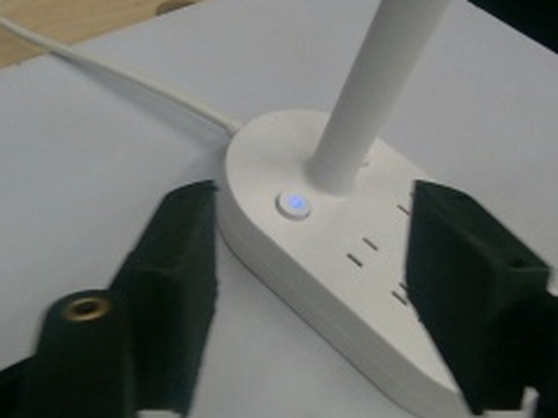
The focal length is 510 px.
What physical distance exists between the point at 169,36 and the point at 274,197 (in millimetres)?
171

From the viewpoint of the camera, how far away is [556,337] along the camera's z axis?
0.068 meters

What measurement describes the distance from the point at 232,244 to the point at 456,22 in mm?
340

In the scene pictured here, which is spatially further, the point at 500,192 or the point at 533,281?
the point at 500,192

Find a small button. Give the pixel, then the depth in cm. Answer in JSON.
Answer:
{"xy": [295, 201], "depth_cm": 22.8}

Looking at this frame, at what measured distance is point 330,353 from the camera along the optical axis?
0.731 ft

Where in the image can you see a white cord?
(101, 64)

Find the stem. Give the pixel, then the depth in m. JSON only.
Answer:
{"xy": [374, 73], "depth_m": 0.190}

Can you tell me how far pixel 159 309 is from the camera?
0.072 meters

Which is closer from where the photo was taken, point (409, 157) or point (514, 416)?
point (514, 416)

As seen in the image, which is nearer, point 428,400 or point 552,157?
point 428,400

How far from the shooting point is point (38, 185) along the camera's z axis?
0.781 ft

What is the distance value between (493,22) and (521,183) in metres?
0.220

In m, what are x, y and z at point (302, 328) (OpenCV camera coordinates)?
(0.010, 0.053, 0.227)

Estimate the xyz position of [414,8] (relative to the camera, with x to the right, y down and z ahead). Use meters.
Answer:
(0.045, -0.067, 0.168)

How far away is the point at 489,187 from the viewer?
0.321 m

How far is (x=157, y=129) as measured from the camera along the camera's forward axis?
279mm

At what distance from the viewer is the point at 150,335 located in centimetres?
7.3

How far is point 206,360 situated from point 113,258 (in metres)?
0.062

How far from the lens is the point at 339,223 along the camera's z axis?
23.0 cm
